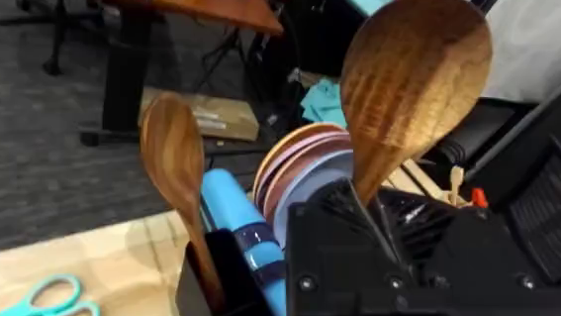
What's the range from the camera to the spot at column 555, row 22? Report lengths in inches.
Approximately 61.0in.
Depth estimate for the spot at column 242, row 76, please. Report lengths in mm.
2702mm from the camera.
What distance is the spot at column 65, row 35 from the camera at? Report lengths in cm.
Its depth is about 219.5cm.
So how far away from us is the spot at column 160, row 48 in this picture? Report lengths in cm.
Roughly 257.6cm.
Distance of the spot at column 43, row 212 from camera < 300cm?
Yes.
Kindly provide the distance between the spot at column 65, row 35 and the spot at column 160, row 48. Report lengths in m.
roughly 0.590m
